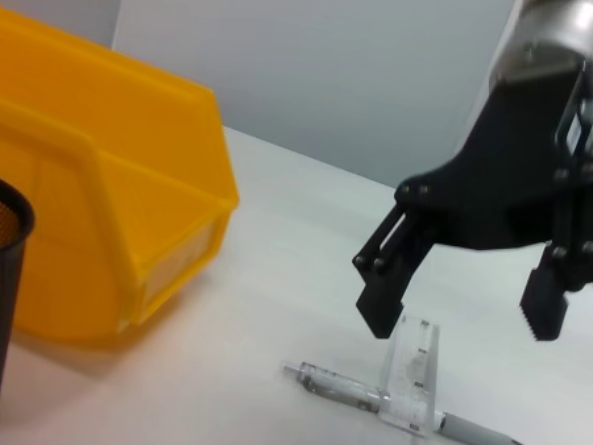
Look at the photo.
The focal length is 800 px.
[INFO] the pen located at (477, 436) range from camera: 17 inches
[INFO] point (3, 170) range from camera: 15 inches
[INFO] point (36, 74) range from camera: 20 inches
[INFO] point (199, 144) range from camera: 19 inches
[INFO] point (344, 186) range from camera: 31 inches
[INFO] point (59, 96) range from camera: 20 inches
